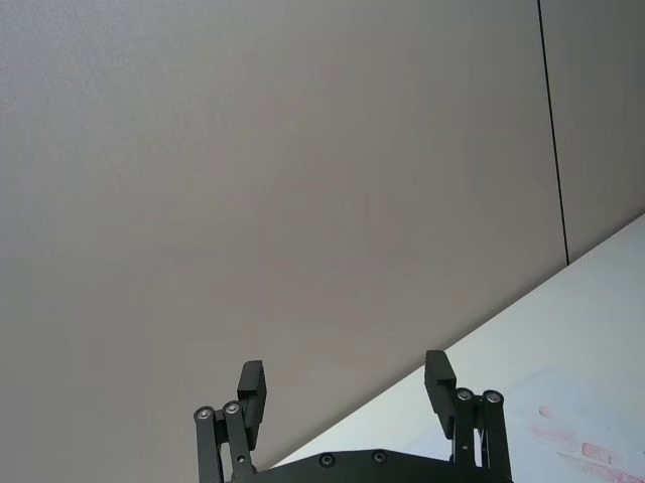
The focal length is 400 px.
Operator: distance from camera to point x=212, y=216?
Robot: 29.9 centimeters
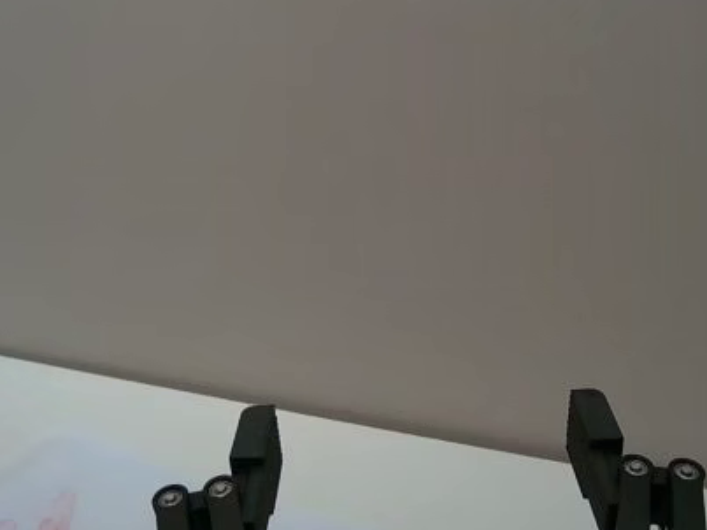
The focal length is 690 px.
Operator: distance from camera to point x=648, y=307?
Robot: 39.1 centimeters
